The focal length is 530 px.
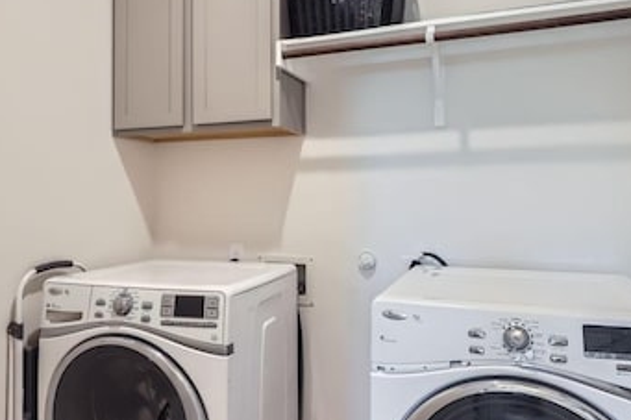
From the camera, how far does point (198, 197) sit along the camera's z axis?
238cm

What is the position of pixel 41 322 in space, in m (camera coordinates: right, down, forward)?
(-0.90, 0.37, 1.66)

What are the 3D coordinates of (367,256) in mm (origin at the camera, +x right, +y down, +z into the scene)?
(190, 179, 2119)

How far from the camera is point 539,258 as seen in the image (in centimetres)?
197

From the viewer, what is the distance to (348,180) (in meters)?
2.16

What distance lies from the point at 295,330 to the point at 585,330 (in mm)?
1088

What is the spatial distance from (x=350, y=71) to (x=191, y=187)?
0.88 metres

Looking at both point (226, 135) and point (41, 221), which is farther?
point (226, 135)

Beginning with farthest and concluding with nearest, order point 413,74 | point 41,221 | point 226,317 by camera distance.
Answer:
1. point 413,74
2. point 41,221
3. point 226,317

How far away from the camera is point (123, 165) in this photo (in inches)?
86.7

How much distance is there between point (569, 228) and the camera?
6.37 ft

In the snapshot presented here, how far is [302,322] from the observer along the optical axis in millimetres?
2210

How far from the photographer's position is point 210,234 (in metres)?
2.36

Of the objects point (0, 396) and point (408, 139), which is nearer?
point (0, 396)

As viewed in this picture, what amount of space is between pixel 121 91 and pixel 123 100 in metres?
0.04

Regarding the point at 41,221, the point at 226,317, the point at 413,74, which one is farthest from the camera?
the point at 413,74

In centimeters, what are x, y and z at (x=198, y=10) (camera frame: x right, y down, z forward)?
(-47, -79, 202)

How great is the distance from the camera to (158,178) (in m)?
2.45

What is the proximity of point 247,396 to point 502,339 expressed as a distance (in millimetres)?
753

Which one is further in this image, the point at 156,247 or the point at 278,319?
the point at 156,247

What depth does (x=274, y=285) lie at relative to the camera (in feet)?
6.01

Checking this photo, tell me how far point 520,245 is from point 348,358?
2.55 feet

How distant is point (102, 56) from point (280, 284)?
3.86ft
